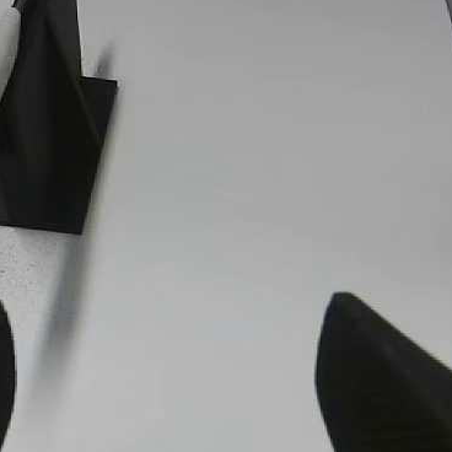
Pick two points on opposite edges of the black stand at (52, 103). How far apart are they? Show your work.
Physical span ≈ 16.7 cm
Edges: (25, 228), (76, 0)
Span in the image = √((76 − 25)² + (228 − 0)²) = 234 px
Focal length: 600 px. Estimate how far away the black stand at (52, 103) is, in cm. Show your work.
Distance = focal length × physical span / span in the image = 600 × 16.7 / 234 = 42.8 cm
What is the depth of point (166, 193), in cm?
43.6
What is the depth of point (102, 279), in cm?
39.2
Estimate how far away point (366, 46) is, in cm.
55.0
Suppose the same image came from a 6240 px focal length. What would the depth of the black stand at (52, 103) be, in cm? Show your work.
Distance = focal length × physical span / span in the image = 6240 × 16.7 / 234 = 445.3 cm
